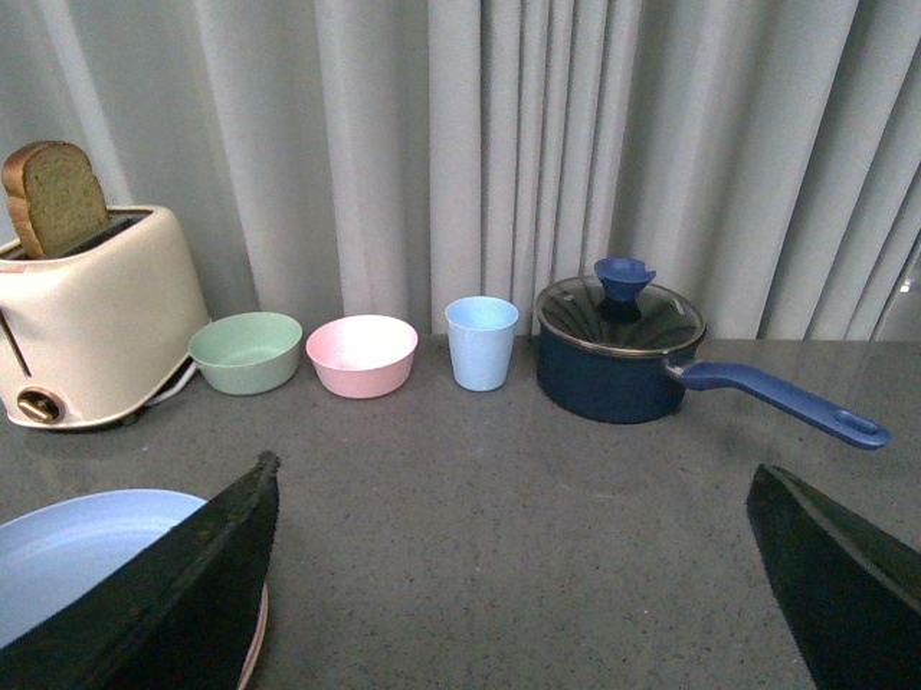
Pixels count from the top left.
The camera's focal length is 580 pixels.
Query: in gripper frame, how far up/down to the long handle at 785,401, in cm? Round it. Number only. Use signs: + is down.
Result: 18
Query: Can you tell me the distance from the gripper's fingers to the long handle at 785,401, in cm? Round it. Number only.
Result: 42
